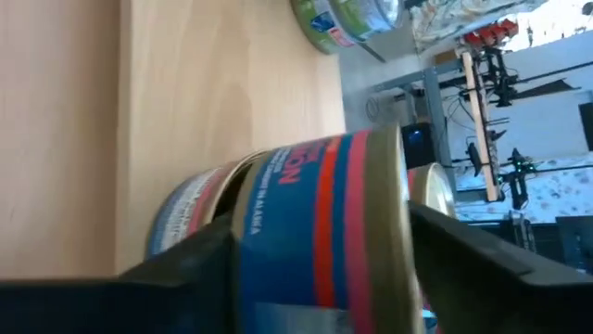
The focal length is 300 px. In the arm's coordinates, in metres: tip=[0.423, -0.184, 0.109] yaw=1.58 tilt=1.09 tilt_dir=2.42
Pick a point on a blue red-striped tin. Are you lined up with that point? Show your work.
Blue red-striped tin: pixel (314, 232)
Going straight down, the gripper lands at: (209, 235)
Gap right in the picture: about -0.031 m, ignoring height (the point only appears right of the landing spot because of the viewpoint)
Gap up in the picture: about -0.010 m
Picture right, in the arm's axes = (cos(yaw), sin(yaw)) = (cos(1.58), sin(1.58)) = (-0.009, 1.000)
Picture up, in the arm's axes = (-sin(yaw), cos(yaw)) = (-1.000, -0.009)
Move = gap right * picture right + gap up * picture up = -0.031 * (-0.009, 1.000) + (-0.010) * (-1.000, -0.009) = (0.010, -0.031) m
Goal = tip + move = (0.423, -0.184) + (0.010, -0.031) = (0.433, -0.215) m
Length of the move = sqrt(0.010^2 + (-0.031)^2) = 0.033 m
Lined up (within 0.02 m)? 0.033 >= 0.02, so no
